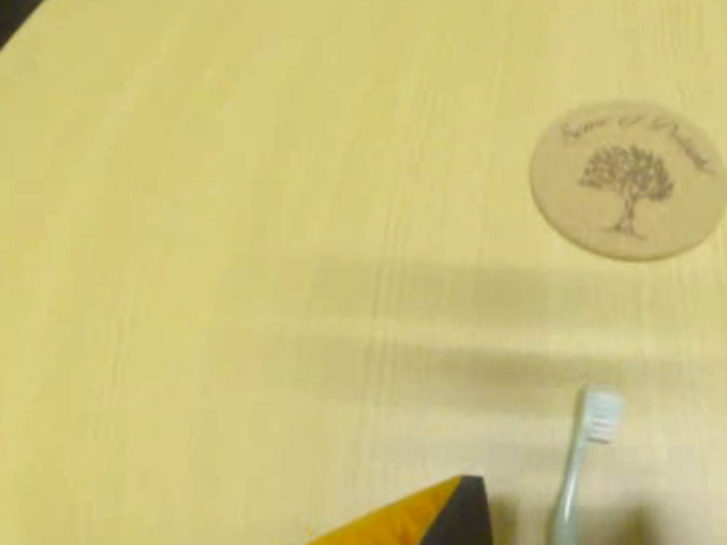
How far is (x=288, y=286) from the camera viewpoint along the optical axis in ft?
0.794

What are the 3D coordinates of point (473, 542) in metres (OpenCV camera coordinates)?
(0.021, 0.077, 0.134)

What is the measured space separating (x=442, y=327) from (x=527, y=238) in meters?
0.053

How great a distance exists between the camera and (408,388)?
0.210m

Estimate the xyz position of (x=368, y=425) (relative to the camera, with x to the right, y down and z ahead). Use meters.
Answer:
(-0.001, 0.061, 0.208)

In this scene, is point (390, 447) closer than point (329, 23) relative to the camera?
Yes

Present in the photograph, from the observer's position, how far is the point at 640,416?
0.184 m

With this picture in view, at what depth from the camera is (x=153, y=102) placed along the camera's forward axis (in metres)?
0.323

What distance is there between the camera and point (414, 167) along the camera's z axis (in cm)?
25.6

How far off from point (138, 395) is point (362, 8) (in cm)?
25.7

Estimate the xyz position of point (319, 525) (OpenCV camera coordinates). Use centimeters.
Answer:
(-2.3, 9.9, 19.6)

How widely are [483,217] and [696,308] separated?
95mm

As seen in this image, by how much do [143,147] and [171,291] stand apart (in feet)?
0.337

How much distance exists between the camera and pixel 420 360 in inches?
8.45

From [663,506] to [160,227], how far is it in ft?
0.819

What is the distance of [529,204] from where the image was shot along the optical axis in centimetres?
23.4

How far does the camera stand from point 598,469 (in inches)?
7.11

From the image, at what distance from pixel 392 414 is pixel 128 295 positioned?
0.456 feet

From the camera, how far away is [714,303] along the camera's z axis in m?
0.195

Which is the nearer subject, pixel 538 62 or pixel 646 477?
pixel 646 477
